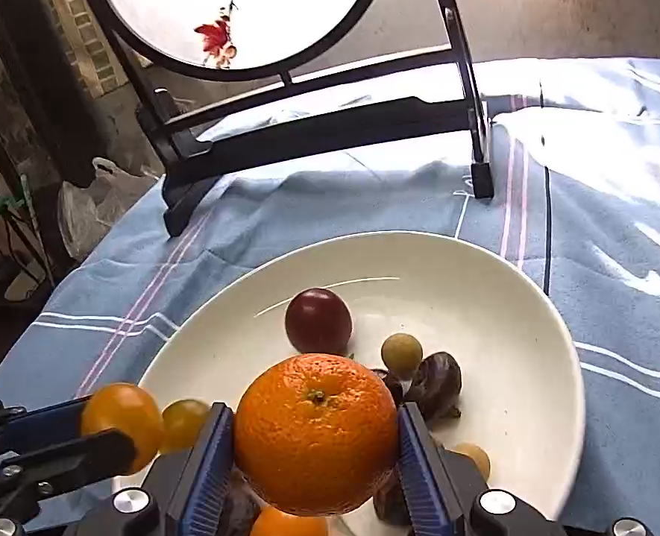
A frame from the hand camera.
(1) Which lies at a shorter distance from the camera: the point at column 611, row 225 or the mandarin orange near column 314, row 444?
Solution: Closer: the mandarin orange near column 314, row 444
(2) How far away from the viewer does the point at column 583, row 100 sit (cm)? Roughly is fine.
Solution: The depth is 43 centimetres.
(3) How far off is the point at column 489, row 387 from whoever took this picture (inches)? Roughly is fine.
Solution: 9 inches.
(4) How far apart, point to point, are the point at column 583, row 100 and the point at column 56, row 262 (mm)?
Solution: Roughly 1861 millimetres.
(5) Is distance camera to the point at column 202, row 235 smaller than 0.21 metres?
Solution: no
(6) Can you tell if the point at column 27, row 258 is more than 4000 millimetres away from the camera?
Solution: no
